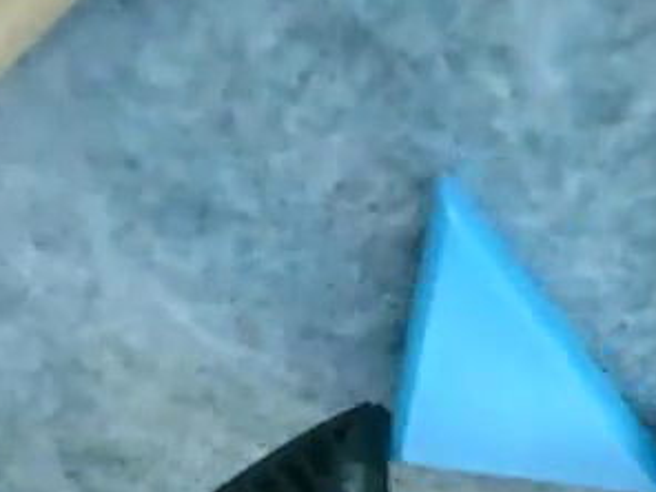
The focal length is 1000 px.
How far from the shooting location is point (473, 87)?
10.1cm

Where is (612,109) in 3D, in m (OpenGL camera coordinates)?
(0.029, 0.014, -0.099)

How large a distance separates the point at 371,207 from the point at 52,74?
0.118 feet

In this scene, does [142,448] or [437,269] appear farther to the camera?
[142,448]

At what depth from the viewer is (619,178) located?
102mm

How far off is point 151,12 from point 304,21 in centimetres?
1.6

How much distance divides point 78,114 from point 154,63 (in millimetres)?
11

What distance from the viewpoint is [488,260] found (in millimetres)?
103

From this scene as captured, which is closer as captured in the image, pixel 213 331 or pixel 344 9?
pixel 344 9

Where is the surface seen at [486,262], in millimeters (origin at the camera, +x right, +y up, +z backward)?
(16, -2, -103)

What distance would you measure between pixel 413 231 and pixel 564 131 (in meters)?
0.02

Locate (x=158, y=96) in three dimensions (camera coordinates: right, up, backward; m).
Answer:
(-0.018, 0.016, -0.108)

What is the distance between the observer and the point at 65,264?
12.0 centimetres

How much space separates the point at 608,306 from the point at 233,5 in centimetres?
5.2

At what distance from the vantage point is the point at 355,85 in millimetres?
103

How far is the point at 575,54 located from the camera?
0.319 feet

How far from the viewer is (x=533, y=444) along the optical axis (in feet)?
0.35

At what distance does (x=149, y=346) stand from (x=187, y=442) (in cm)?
1.4

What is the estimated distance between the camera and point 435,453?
110 mm

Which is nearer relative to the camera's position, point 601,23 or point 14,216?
point 601,23

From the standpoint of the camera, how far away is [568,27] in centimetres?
9.6
